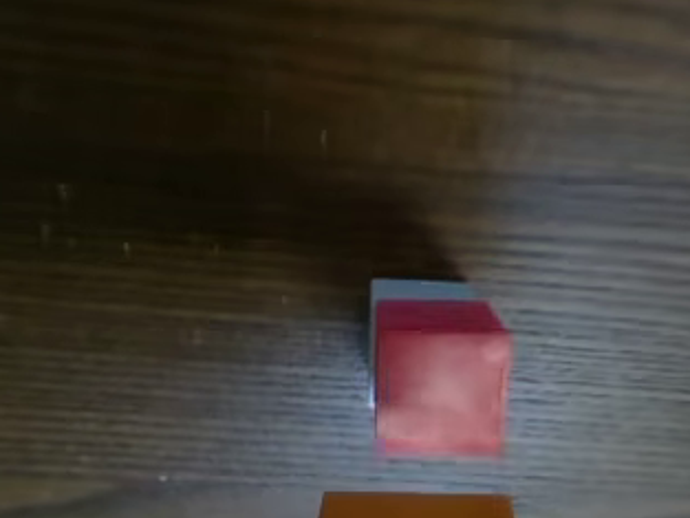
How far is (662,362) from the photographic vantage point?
0.619ft

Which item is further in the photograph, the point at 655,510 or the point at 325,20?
the point at 655,510

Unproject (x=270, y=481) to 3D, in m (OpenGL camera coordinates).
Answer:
(-0.020, -0.062, -0.197)

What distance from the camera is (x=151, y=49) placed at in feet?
0.58

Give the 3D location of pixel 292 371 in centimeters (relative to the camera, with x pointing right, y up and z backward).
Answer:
(-1.4, -3.0, -19.1)

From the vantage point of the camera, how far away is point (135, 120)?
0.18 metres

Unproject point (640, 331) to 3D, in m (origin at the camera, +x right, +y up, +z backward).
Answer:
(0.080, -0.020, -0.187)

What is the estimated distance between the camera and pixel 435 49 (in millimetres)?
177

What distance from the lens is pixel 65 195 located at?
0.18 metres

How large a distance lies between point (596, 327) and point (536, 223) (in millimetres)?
33

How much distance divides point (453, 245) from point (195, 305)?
0.225 feet

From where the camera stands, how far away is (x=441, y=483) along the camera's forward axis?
197 millimetres

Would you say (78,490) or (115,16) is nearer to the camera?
(115,16)

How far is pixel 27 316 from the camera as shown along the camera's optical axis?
0.19 metres

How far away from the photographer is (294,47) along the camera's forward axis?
0.18 meters

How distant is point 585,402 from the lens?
191mm

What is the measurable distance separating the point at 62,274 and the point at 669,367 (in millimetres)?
163

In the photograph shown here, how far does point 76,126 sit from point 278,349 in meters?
0.07

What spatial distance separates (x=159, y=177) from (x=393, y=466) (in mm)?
98

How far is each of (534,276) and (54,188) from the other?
0.405ft
